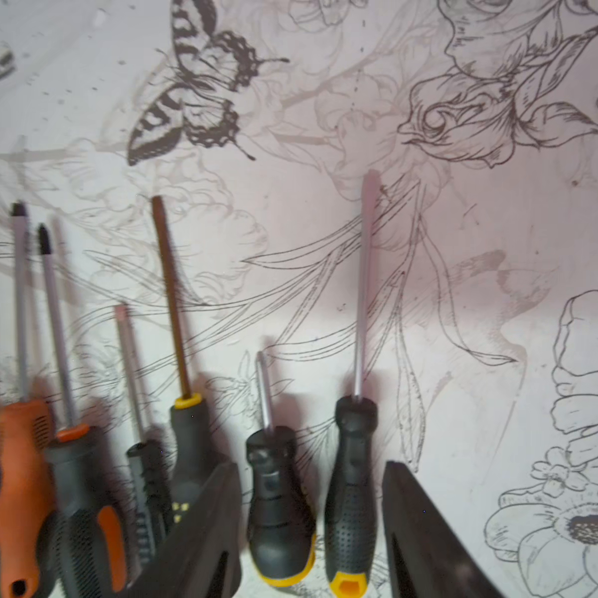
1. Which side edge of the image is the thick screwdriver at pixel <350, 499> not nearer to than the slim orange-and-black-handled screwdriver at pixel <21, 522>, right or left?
left
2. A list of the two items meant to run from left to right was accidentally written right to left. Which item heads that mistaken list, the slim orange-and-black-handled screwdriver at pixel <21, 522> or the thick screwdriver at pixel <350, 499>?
the thick screwdriver
